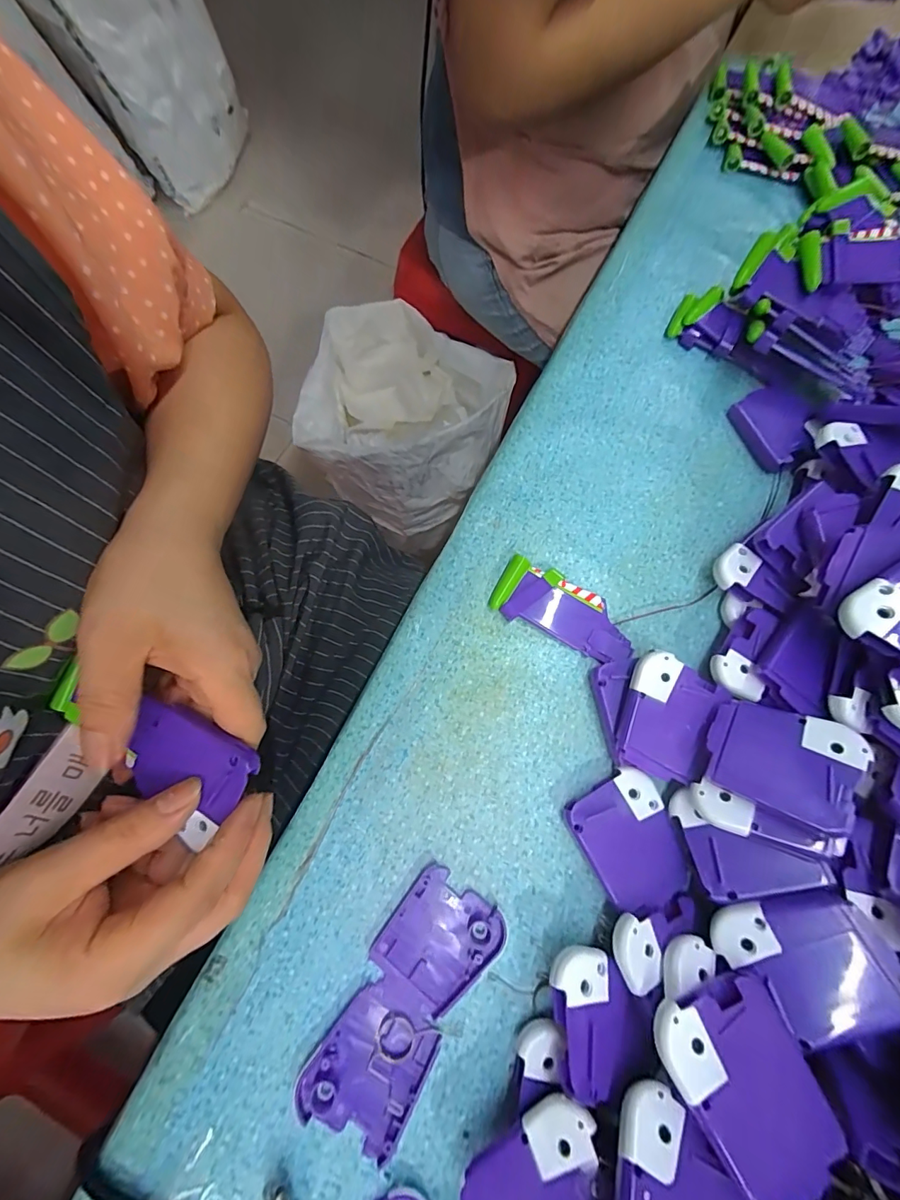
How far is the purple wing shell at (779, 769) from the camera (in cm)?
21.9
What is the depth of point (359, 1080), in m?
0.216
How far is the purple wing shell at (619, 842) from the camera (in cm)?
24.4
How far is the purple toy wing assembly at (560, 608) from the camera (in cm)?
28.0
